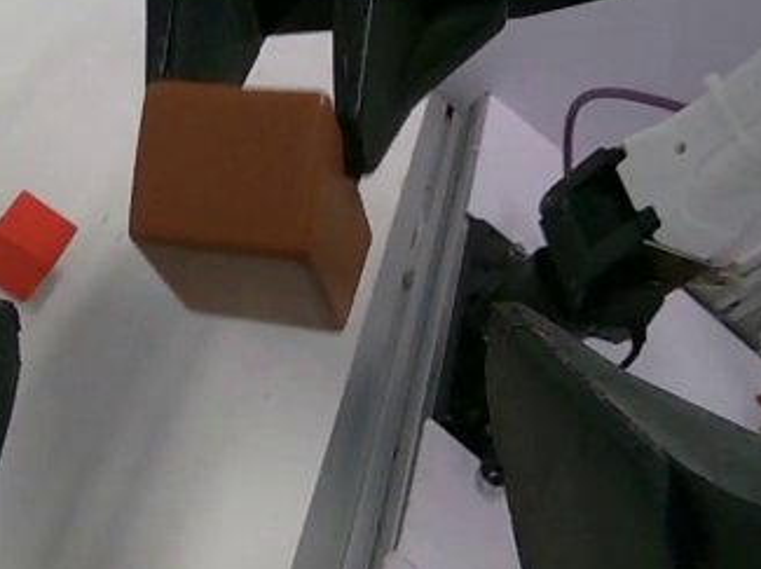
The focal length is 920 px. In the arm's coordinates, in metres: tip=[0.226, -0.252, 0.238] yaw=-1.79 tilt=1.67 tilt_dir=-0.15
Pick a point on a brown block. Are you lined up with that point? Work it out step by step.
Brown block: at (247, 214)
Spot straight below the gripper: (246, 320)
Offset right in the picture ≈ -0.011 m
Offset up in the picture ≈ 0.004 m
Picture right, in the arm's axes = (cos(yaw), sin(yaw)) = (cos(-1.79), sin(-1.79)) = (-0.217, -0.976)
Picture up, in the arm's axes = (-sin(yaw), cos(yaw)) = (0.976, -0.217)
Move = offset right × picture right + offset up × picture up = -0.011 × (-0.217, -0.976) + 0.004 × (0.976, -0.217) = (0.006, 0.010) m
New position = tip + move = (0.226, -0.252) + (0.006, 0.010) = (0.232, -0.242) m
Distance to move = √(0.006² + 0.010²) = 0.012 m
Lined up (within 0.02 m)? 0.012 < 0.02, so yes
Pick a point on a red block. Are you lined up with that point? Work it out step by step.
Red block: at (24, 244)
Spot straight below the gripper: (246, 320)
Offset right in the picture ≈ 0.004 m
Offset up in the picture ≈ 0.173 m
Picture right, in the arm's axes = (cos(yaw), sin(yaw)) = (cos(-1.79), sin(-1.79)) = (-0.217, -0.976)
Picture up, in the arm's axes = (-sin(yaw), cos(yaw)) = (0.976, -0.217)
Move = offset right × picture right + offset up × picture up = 0.004 × (-0.217, -0.976) + 0.173 × (0.976, -0.217) = (0.168, -0.041) m
New position = tip + move = (0.226, -0.252) + (0.168, -0.041) = (0.394, -0.293) m
Distance to move = √(0.168² + (-0.041)²) = 0.173 m
Lined up (within 0.02 m)? 0.173 ≥ 0.02, so no
